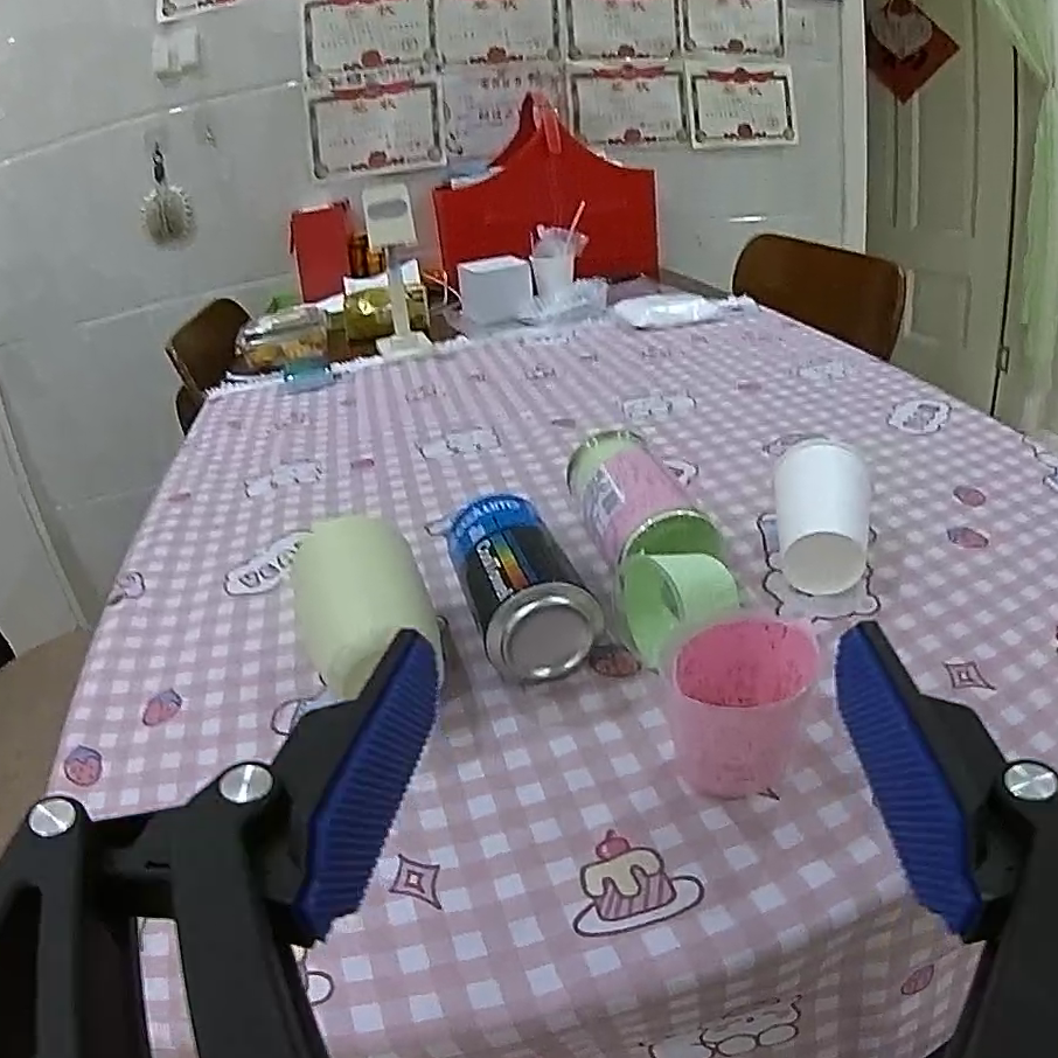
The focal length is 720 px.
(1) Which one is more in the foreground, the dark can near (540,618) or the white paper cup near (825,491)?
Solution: dark can
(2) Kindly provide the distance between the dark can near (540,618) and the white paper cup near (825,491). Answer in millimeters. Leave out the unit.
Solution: 197
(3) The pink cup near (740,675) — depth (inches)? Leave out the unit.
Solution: 12
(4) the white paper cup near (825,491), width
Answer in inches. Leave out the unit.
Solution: 2
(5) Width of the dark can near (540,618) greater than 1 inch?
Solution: yes
